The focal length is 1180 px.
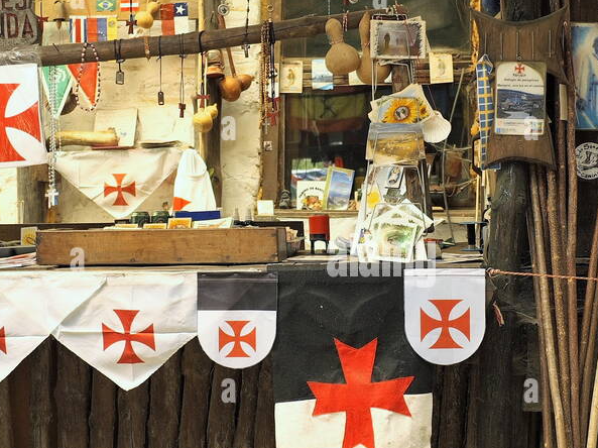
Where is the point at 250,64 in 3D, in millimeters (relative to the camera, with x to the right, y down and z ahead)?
(-400, -1338, 10111)

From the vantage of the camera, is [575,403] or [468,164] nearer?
[575,403]

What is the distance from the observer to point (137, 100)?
10.2 meters

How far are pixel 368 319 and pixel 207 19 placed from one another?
5.43m

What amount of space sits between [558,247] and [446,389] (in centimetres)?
86

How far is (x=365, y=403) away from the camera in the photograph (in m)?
5.18

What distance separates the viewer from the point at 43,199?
34.6 feet

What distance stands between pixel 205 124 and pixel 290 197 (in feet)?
3.84

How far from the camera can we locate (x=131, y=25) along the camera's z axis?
32.9 ft

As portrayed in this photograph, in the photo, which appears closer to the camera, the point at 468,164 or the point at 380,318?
the point at 380,318

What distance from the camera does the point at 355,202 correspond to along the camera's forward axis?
9888 mm

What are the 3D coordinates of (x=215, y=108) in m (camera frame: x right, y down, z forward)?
(-0.67, -0.92, 9.66)

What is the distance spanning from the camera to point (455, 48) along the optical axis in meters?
9.98

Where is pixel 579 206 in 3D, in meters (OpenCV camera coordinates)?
(1.30, -0.08, 5.41)

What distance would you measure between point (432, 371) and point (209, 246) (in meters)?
1.21

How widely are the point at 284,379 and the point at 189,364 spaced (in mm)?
555

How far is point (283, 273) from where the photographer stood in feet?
17.3

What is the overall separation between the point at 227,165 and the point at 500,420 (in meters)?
5.30

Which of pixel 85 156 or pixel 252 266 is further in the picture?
pixel 85 156

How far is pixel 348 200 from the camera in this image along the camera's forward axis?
32.5 ft

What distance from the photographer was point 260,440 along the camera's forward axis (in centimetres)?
554
